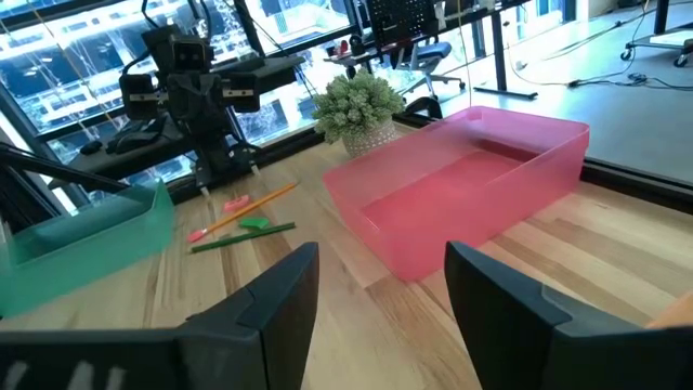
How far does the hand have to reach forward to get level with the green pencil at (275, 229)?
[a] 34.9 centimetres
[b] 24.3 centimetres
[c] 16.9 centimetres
[a] 34.9 centimetres
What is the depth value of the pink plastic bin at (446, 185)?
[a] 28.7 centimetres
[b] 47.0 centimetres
[b] 47.0 centimetres
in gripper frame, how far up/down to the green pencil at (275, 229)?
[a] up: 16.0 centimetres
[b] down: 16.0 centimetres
[b] down: 16.0 centimetres
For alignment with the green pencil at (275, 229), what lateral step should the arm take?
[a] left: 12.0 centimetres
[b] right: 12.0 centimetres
[a] left: 12.0 centimetres
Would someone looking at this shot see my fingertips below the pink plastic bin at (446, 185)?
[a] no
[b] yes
[b] yes
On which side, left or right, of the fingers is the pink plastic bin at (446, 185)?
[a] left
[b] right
[b] right
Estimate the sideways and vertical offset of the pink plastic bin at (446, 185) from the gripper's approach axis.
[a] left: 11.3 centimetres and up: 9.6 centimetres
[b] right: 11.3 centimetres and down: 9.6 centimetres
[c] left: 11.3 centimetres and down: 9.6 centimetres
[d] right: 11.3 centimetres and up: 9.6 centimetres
[b] right: 11.3 centimetres and down: 9.6 centimetres
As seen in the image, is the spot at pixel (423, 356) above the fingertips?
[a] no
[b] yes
[a] no
